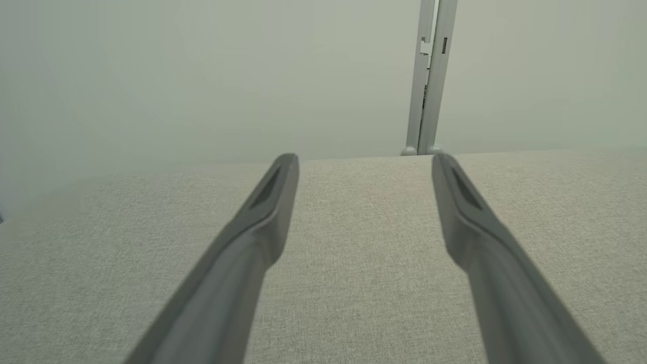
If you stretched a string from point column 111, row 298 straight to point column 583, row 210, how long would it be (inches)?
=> roughly 18.6 in
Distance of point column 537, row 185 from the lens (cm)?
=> Estimated at 41.0 cm.
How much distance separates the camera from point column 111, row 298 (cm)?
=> It's 29.0 cm away.
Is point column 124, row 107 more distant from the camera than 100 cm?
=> No
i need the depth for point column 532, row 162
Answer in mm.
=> 474 mm.
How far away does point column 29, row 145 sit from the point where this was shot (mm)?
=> 740 mm, roughly.
